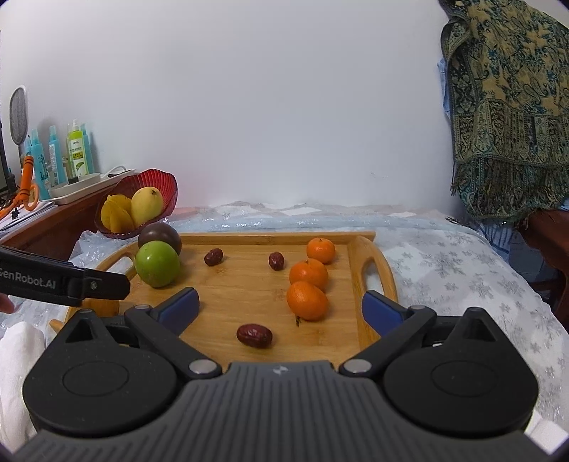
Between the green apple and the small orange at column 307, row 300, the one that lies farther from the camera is the green apple.
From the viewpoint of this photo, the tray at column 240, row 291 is 12 inches away.
